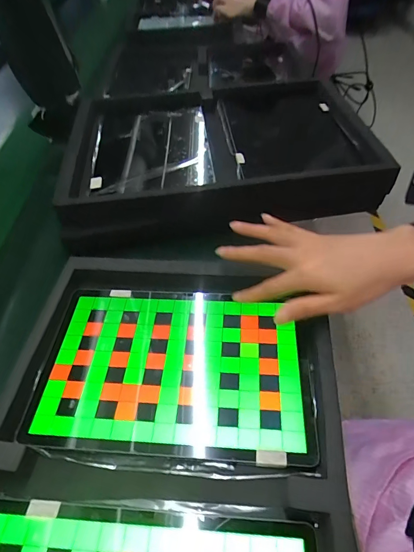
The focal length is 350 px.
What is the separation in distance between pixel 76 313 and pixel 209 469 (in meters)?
0.208

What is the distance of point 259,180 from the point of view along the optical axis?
0.428 meters

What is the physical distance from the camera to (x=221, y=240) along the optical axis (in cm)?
47.5

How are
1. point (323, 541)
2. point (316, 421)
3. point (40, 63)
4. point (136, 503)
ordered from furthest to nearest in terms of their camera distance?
point (40, 63) > point (316, 421) > point (136, 503) > point (323, 541)

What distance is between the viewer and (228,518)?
25.8cm

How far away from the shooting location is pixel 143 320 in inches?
14.55

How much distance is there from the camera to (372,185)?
0.445 metres

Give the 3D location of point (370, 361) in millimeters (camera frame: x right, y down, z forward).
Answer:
(514, 271, 1110)

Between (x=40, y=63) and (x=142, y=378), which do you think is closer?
(x=142, y=378)

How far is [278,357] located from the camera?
0.335m

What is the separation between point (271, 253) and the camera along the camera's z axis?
34.1 cm

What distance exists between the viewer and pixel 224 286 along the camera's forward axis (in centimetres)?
39.3

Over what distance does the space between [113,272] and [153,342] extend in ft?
0.325

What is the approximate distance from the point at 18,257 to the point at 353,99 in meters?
1.245

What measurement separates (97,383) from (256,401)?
14.7 centimetres

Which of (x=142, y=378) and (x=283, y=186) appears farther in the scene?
(x=283, y=186)

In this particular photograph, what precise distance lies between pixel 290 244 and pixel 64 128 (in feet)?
1.515

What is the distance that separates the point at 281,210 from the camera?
462 millimetres

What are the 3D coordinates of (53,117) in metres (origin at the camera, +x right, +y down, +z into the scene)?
(-0.254, -0.262, 0.583)

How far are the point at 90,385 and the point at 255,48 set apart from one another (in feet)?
2.547

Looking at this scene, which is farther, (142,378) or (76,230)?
(76,230)

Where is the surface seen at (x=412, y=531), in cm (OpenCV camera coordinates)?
(18.4, 22.8, 31.5)

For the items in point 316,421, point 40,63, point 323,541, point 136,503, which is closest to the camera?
point 323,541
